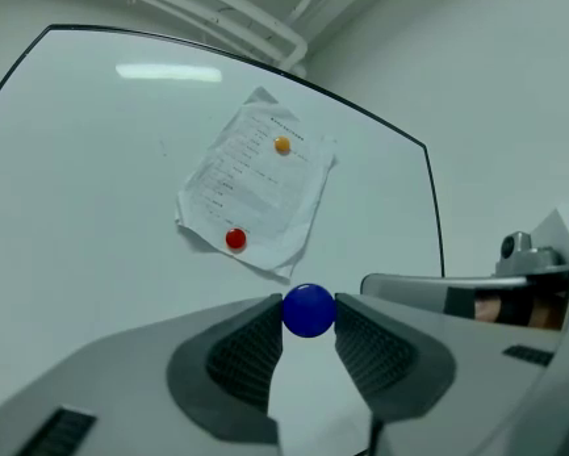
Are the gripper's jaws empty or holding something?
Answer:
They are holding a round blue object between their tips.
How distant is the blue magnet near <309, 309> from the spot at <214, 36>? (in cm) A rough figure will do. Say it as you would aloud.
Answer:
one hundred eighty-four centimetres
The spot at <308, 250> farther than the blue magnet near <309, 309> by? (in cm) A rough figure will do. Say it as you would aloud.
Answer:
twenty-two centimetres
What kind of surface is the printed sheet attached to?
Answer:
It is attached to a smooth white board with a thin dark edge.
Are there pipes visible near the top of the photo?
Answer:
Yes, there are white pipes near the top.
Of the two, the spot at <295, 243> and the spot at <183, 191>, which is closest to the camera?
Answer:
the spot at <183, 191>
